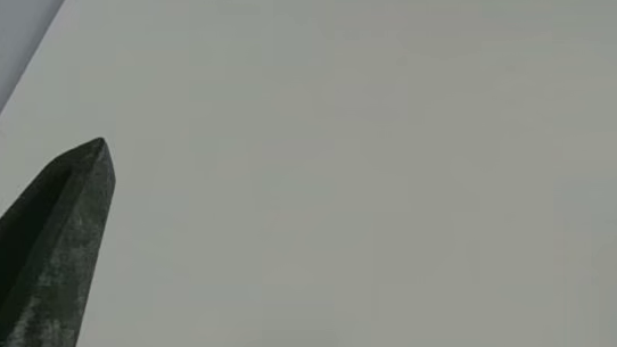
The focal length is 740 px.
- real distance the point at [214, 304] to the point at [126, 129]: 12.3 cm
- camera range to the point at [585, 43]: 39.9 cm
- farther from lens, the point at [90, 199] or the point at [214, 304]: the point at [214, 304]
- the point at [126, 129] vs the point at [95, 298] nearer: the point at [95, 298]
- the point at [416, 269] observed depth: 31.5 cm
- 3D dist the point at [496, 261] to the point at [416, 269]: 3.5 cm
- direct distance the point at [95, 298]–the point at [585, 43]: 28.6 cm
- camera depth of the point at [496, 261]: 31.4 cm
